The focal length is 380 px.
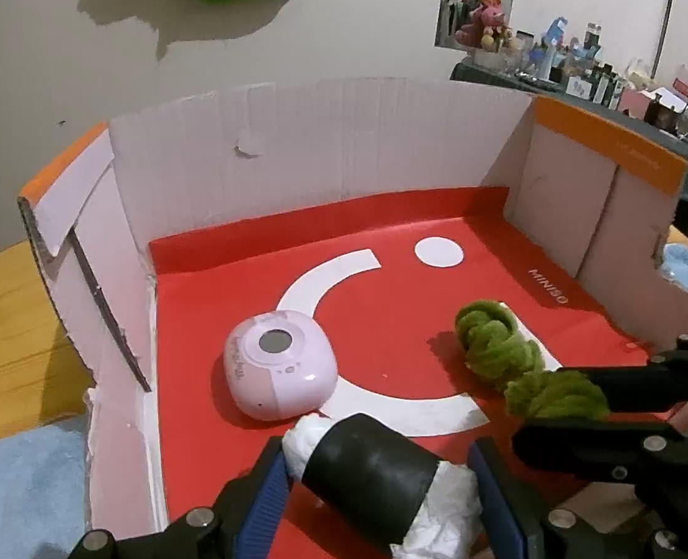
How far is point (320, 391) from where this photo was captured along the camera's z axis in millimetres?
144

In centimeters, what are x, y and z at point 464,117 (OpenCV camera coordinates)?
(7.8, -11.3, 23.4)

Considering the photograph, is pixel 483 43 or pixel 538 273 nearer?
pixel 538 273

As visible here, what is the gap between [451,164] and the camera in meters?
0.25

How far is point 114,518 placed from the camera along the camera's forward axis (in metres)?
0.08

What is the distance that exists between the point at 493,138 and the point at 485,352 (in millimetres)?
170

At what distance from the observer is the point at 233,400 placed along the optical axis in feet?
0.51

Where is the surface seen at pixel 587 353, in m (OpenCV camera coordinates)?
(0.130, 0.035, 0.171)

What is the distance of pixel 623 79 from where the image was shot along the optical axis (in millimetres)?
1185

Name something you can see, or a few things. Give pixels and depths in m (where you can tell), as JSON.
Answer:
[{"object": "cardboard box", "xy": [317, 141], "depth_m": 0.217}, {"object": "blue mat", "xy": [8, 538]}, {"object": "pink earbud case", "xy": [280, 366], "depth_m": 0.140}]

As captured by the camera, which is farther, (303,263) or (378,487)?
(303,263)

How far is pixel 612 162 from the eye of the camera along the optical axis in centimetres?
18.2

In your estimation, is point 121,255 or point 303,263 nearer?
point 121,255

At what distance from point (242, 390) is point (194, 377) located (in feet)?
0.14

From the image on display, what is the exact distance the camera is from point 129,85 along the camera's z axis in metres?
0.91

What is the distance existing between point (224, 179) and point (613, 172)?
0.23 m

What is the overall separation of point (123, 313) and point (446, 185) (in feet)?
0.72

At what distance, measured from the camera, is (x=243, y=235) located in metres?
0.23
